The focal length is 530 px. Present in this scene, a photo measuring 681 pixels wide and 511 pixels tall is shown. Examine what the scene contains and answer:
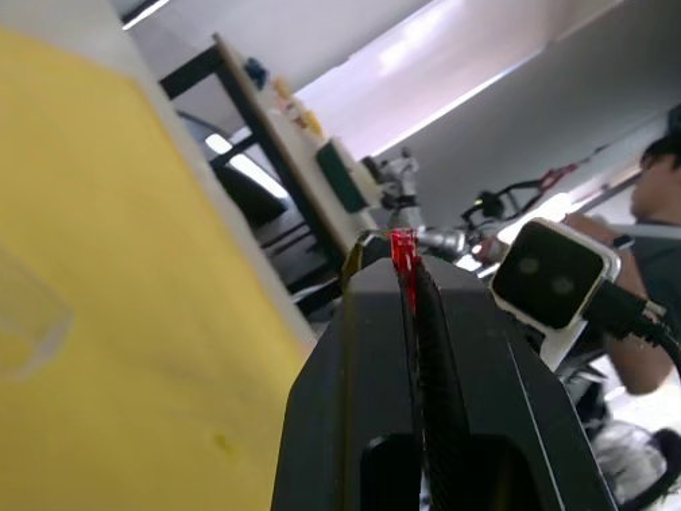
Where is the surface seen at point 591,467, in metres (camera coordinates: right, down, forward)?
(0.028, 0.023, 0.058)

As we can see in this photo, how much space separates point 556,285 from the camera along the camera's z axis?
0.811 ft

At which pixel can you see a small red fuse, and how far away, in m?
(402, 256), 0.095 m

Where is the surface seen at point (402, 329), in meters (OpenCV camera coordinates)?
(0.008, 0.010, 0.072)

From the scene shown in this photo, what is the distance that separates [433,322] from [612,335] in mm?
206

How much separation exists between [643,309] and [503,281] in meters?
0.063

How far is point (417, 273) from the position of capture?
0.303 feet

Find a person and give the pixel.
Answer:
(678, 193)

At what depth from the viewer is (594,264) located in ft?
0.787

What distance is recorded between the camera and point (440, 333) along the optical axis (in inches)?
2.90

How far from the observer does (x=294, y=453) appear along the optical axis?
61mm

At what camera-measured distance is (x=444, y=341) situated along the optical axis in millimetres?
71

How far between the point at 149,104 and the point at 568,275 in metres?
0.511

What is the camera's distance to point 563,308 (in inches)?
9.64

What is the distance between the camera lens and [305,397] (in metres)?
0.067
